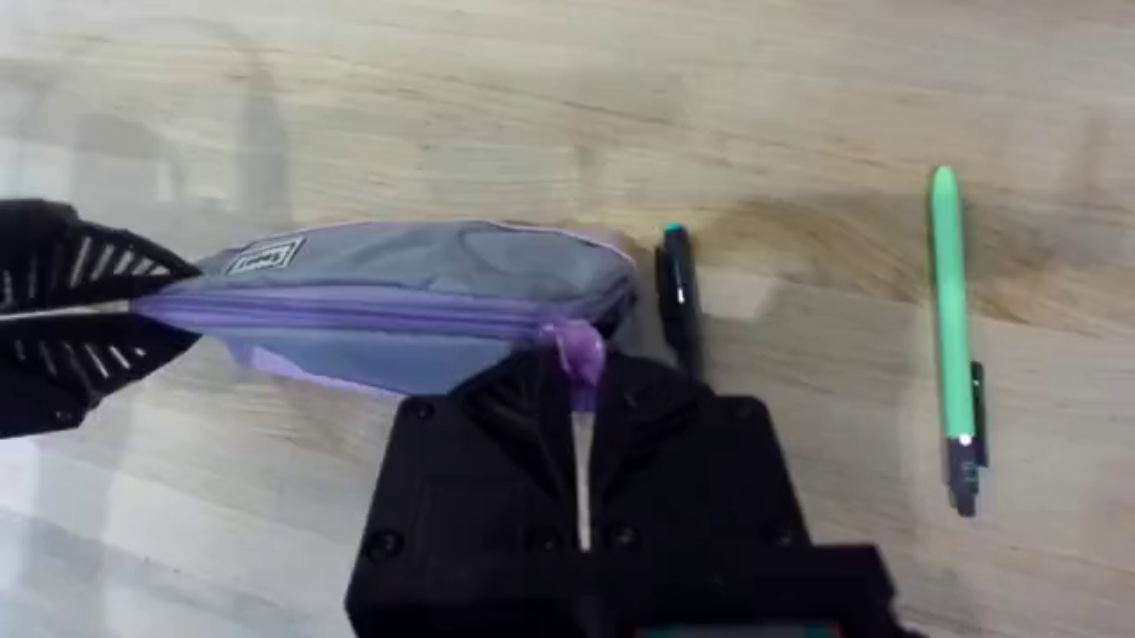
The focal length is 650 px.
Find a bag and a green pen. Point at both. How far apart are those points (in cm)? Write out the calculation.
Bag: at (383, 307), depth ≈ 22.9 cm
Green pen: at (960, 371), depth ≈ 26.9 cm
Difference across the image ≈ 22.9 cm
Depth difference = 26.9 - 22.9 = 4.0 cm
Distance = sqrt(difference across the image^2 + depth difference^2) = sqrt(22.9^2 + 4.0^2) = 23.2 cm
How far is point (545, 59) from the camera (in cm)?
31.6
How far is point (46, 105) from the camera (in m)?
0.39
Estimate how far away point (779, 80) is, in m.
0.29
